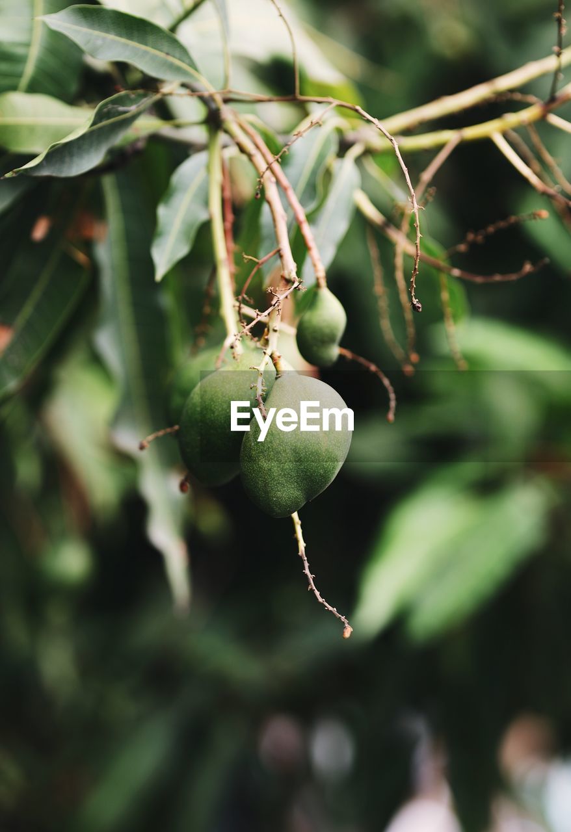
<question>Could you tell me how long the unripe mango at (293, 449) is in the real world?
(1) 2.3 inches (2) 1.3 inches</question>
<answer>1</answer>
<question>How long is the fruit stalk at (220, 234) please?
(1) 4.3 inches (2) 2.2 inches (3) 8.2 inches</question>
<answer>1</answer>
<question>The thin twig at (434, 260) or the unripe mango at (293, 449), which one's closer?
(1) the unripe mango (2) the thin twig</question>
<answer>1</answer>
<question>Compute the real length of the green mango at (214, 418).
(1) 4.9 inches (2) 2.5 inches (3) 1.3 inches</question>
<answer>2</answer>
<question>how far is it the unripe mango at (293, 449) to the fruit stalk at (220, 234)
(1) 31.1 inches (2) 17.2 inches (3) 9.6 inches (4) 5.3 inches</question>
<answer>4</answer>
